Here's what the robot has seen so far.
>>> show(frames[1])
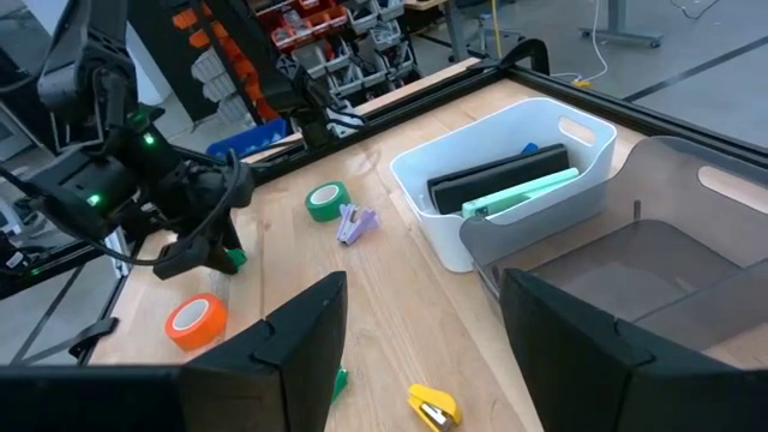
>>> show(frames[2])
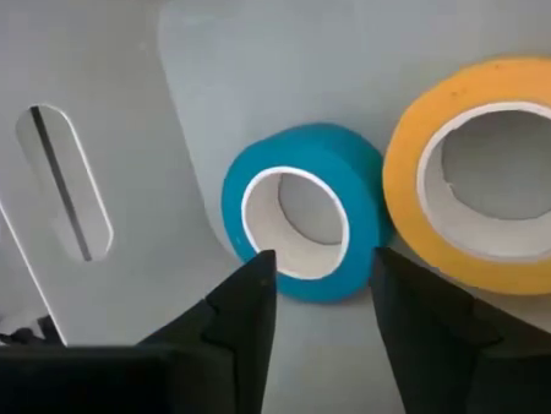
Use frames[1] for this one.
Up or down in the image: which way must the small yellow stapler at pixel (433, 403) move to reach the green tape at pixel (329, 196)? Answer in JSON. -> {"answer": "up"}
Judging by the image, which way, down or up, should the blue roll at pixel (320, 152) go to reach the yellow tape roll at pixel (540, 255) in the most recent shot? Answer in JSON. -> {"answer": "down"}
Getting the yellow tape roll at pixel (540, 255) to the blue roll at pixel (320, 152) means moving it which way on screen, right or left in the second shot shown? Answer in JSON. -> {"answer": "left"}
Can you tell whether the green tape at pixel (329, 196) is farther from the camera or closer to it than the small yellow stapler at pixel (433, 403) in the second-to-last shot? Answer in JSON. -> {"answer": "farther"}
